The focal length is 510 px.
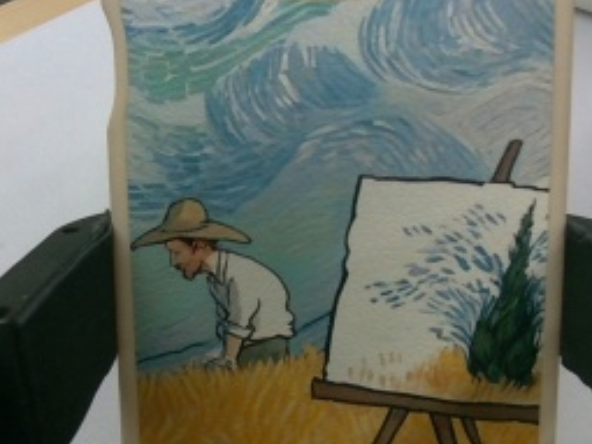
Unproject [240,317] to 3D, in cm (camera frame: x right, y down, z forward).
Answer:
(-0.9, 1.5, 8.0)

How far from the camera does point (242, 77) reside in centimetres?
7.6

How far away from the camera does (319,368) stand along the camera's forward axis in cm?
8.1

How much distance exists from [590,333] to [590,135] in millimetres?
217

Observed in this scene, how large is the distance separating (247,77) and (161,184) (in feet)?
0.070

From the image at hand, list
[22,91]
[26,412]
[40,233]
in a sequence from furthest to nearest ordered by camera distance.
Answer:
[22,91] > [40,233] > [26,412]

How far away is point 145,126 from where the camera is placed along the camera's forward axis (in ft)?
0.257

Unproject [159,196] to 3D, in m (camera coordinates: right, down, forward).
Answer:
(-0.022, -0.004, 0.079)

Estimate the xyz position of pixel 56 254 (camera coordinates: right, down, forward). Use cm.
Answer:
(-3.6, 0.5, 7.6)

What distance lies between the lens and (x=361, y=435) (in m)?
0.082

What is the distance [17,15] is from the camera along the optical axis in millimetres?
393

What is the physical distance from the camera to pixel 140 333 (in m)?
0.083

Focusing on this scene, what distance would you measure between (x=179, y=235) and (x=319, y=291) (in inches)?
0.93

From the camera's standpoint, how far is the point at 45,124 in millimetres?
279

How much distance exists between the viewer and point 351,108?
7.6 centimetres

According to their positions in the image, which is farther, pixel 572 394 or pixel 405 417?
pixel 572 394

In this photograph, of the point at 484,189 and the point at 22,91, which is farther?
the point at 22,91

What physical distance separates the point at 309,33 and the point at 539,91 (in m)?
0.036

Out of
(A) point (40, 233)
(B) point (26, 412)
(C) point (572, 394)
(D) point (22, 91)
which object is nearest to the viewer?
(B) point (26, 412)

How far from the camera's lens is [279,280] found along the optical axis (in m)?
0.079

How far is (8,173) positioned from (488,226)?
0.253 m

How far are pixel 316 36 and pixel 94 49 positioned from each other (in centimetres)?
29.6

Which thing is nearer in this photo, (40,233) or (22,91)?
(40,233)
